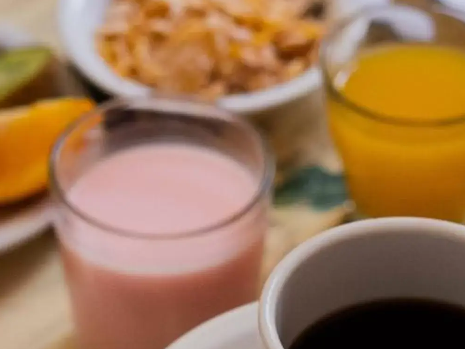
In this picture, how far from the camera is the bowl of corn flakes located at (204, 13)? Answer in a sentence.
Along the camera's viewing axis, the bowl of corn flakes located at (204, 13) is 90.8 cm out.
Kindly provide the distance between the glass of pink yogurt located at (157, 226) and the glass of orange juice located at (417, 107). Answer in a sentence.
The direct distance between the glass of pink yogurt located at (157, 226) and the glass of orange juice located at (417, 107) works out to 12.3 cm.
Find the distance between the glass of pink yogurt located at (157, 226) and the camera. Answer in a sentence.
The glass of pink yogurt located at (157, 226) has a depth from the camera of 80.6 cm.
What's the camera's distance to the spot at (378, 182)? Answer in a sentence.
From where the picture was taken, the spot at (378, 182) is about 84.9 cm away.
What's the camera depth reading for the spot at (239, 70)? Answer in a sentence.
The camera sees the spot at (239, 70) at a depth of 89.3 cm.
